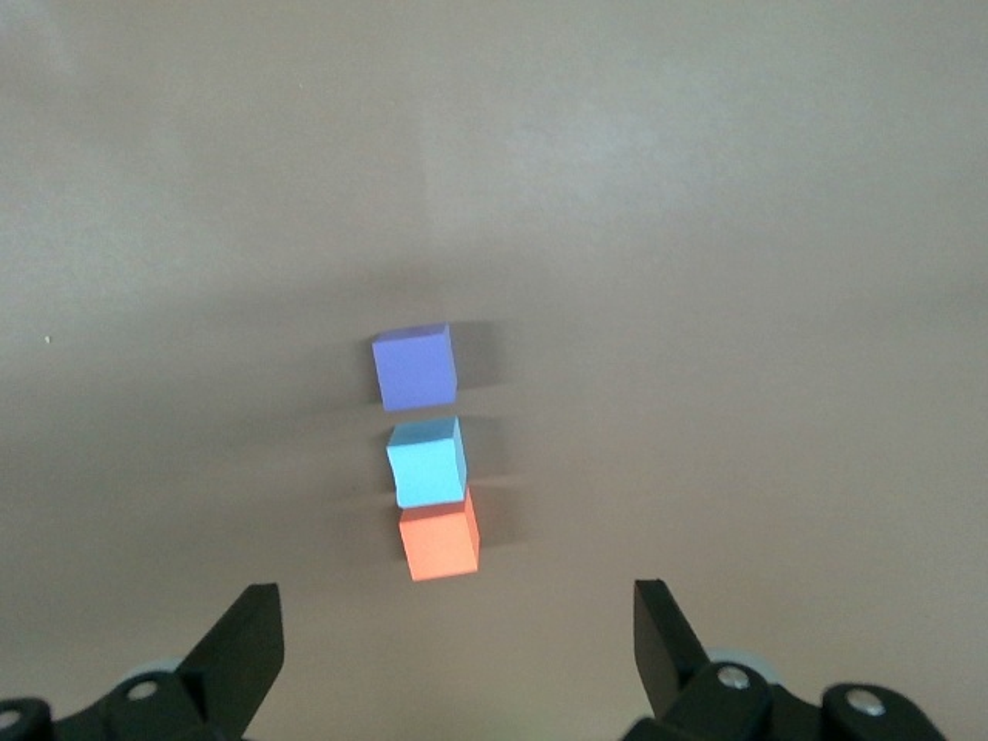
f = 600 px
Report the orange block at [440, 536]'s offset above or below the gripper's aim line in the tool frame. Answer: The up/down move of the end effector in its own frame that lines it up with the orange block at [440, 536] is 5.3 in down.
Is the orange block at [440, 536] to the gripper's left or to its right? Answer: To line up with the orange block at [440, 536], the gripper must shift left.
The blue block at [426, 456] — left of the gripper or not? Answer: Yes.
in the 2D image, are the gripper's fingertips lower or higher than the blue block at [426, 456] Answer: The gripper's fingertips are lower in the 2D image.
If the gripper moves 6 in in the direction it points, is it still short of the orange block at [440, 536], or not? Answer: Yes.
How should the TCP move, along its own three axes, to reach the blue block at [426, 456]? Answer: The fingertips will meet the blue block at [426, 456] after a gripper-frame move of 1.9 in left, 2.2 in down and 14.2 in forward.
